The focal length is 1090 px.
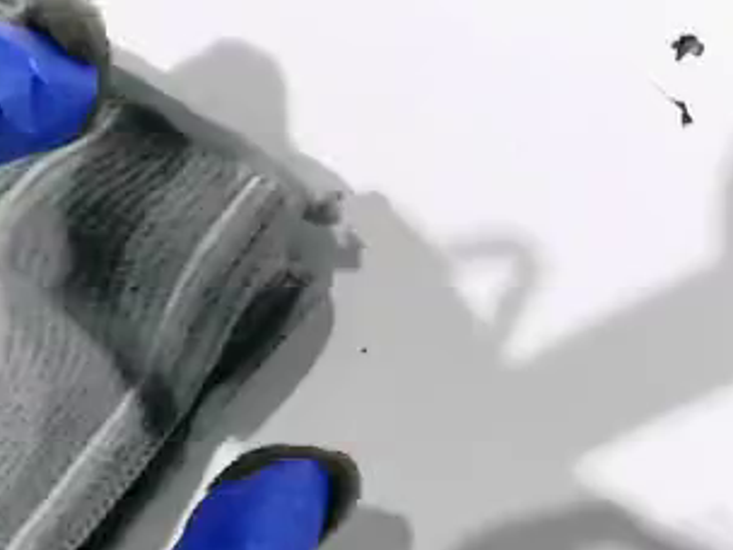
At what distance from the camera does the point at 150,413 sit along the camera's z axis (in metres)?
0.164

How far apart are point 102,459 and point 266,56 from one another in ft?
0.214

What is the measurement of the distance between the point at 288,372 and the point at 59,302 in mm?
37

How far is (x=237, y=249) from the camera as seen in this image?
0.521 feet

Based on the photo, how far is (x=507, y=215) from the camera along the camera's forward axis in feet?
0.526

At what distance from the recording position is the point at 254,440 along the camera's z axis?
0.179 metres

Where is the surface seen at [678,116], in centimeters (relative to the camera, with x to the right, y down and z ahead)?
(4.3, -2.2, 15.1)

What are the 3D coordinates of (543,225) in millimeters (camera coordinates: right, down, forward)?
(26, -7, 159)

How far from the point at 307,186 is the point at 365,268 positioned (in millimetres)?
15

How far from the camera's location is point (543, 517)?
0.170m

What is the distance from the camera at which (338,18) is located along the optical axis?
162 millimetres

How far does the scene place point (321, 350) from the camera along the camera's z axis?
0.566ft

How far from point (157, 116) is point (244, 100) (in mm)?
13

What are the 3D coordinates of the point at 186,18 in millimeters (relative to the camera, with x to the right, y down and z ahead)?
(-27, -38, 168)

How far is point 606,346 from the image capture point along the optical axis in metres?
0.161

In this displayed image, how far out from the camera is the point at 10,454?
0.165 m

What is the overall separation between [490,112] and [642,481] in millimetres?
61
